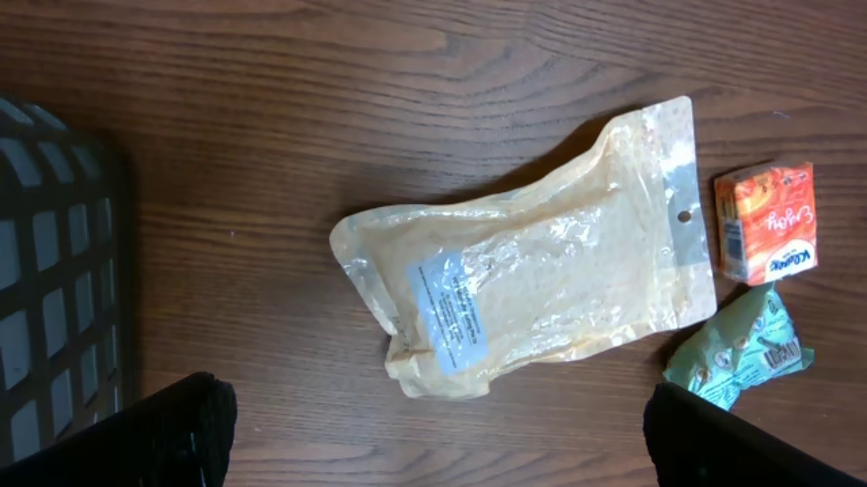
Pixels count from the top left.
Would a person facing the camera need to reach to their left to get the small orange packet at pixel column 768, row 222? Yes
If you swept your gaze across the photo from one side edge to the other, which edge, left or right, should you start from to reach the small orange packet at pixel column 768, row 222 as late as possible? Left
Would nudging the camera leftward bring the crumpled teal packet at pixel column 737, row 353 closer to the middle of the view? No
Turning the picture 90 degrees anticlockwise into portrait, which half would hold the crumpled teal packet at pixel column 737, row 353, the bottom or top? Top
